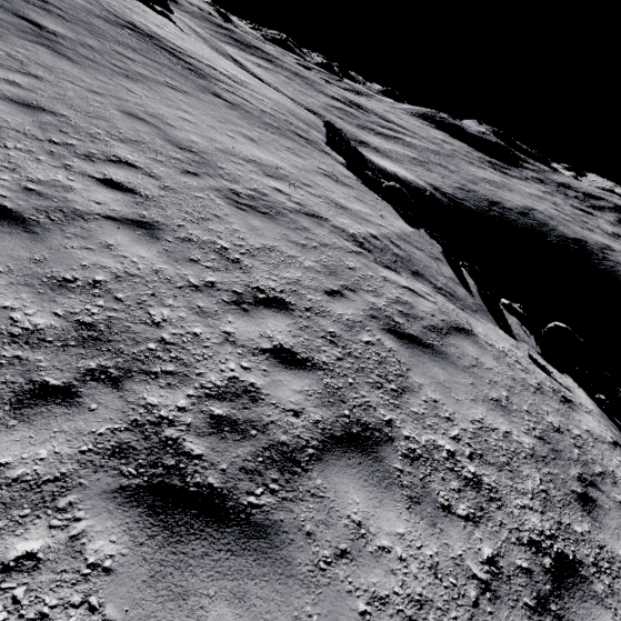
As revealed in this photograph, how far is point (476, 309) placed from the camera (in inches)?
400

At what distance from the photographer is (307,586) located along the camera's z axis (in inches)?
95.4

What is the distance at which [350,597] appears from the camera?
2.49 meters

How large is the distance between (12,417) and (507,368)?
6.76 metres

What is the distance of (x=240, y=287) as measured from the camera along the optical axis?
15.8 feet

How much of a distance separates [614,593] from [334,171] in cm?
1285

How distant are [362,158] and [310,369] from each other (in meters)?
15.8

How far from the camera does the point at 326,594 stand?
2.43 metres

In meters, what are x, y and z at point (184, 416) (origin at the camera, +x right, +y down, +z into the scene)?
(-1.08, 0.90, 2.99)

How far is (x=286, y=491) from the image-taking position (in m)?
2.87

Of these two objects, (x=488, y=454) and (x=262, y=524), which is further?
(x=488, y=454)

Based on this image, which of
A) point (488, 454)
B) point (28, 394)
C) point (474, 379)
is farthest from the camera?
point (474, 379)

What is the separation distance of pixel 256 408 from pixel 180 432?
2.46ft

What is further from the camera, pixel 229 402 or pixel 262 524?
pixel 229 402

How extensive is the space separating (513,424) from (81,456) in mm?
5151

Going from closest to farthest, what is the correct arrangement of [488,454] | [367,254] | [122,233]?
[488,454] → [122,233] → [367,254]

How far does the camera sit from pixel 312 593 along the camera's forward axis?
2.40 metres

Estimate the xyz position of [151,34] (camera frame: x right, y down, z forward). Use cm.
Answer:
(-891, -1541, 1940)

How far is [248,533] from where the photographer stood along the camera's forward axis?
2.51m

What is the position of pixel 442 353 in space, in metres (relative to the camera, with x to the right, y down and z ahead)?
(2.09, 0.69, 5.77)

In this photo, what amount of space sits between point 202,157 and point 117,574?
8291mm

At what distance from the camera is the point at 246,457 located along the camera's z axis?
2.95 m
